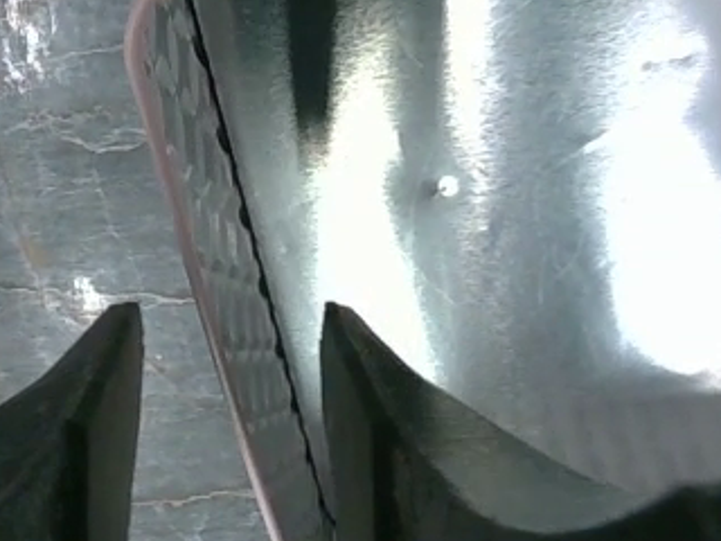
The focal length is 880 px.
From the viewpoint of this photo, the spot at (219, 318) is 4.9 inches away.
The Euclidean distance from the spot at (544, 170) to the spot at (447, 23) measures 1.4 inches.
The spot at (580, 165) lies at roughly 6.5 inches from the camera.
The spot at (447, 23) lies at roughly 5.7 inches from the camera.
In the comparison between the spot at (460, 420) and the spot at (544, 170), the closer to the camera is the spot at (460, 420).
